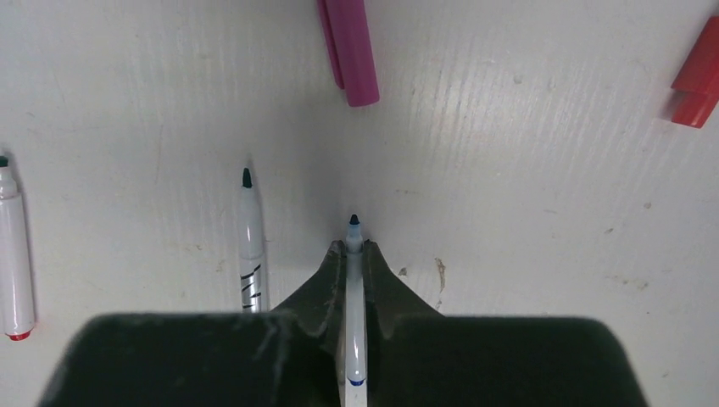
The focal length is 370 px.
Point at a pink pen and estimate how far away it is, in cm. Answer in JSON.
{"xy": [345, 46], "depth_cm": 11.5}
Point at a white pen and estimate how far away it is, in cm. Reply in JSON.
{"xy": [19, 309], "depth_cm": 15.9}
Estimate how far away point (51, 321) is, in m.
0.168
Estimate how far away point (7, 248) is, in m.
0.151
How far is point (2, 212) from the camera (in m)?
0.143
